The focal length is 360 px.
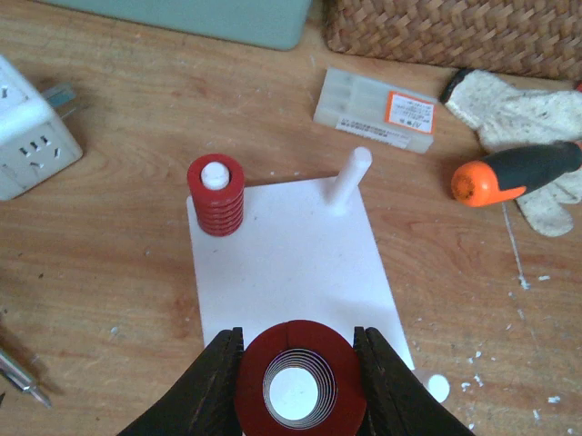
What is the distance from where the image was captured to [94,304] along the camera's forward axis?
8.41 inches

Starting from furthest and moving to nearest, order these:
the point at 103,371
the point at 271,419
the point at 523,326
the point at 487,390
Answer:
the point at 523,326
the point at 487,390
the point at 103,371
the point at 271,419

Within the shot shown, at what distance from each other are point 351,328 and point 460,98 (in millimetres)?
233

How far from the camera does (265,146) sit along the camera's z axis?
276 millimetres

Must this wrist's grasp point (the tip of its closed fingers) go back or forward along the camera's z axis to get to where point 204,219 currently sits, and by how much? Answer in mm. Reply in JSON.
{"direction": "forward", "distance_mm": 109}

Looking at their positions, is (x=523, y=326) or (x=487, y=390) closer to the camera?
(x=487, y=390)

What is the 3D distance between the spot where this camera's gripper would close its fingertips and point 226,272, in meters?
0.131

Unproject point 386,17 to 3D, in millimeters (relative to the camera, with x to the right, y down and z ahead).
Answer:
(72, -167, 286)

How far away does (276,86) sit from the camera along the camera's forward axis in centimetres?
30.1

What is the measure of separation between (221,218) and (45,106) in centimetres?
11.9

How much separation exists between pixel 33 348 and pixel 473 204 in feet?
0.976

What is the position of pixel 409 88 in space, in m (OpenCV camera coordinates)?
(0.103, -0.123, 0.324)

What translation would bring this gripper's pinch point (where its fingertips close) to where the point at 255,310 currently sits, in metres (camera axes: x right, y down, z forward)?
(-0.025, 0.019, 0.117)

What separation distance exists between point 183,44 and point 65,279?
212 millimetres

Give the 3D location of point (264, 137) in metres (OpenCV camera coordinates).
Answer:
(-0.026, -0.067, 0.279)

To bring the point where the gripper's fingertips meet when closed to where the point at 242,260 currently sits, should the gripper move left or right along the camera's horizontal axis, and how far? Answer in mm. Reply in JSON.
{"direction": "left", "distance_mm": 35}

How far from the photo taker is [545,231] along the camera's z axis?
278 mm

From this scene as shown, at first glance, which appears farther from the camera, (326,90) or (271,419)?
(326,90)

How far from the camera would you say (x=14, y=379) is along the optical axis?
187mm

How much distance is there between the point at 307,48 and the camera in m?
0.323

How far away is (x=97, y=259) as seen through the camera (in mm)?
224

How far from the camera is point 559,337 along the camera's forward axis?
251mm

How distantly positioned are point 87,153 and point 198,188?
0.125 m

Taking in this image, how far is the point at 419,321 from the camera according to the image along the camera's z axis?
0.788ft

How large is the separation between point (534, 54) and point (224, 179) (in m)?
0.312

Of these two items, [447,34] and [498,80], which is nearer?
[447,34]

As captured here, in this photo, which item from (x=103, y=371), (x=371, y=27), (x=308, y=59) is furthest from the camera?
(x=308, y=59)
